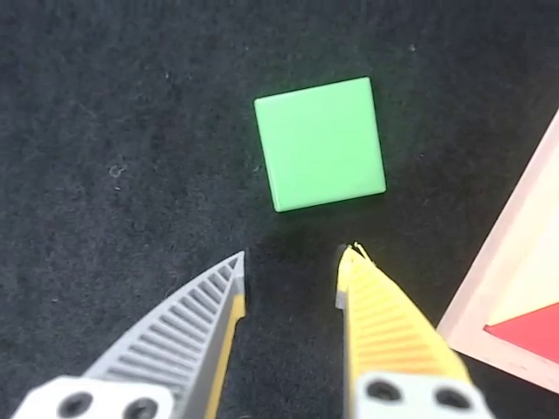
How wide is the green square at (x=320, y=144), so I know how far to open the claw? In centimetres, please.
3.5 centimetres.
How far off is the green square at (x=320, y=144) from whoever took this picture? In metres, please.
0.120 metres.
